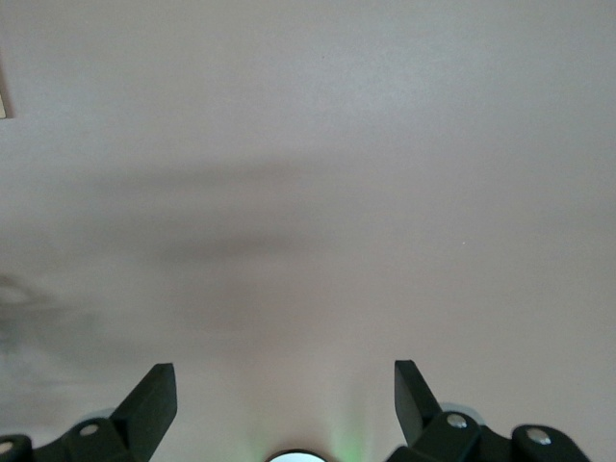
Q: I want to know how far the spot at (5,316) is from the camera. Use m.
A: Approximately 0.62 meters.
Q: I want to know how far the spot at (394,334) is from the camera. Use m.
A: Approximately 0.62 meters.
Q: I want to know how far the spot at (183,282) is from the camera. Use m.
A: Approximately 0.59 meters.
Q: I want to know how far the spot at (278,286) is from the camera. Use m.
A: Approximately 0.59 meters.
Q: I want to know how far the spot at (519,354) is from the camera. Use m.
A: Approximately 0.62 meters.
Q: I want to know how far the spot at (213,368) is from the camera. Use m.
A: Approximately 0.64 meters.
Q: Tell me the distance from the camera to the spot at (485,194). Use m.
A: Estimated at 0.54 meters.
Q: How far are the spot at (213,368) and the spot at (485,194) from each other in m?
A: It's about 0.52 meters.
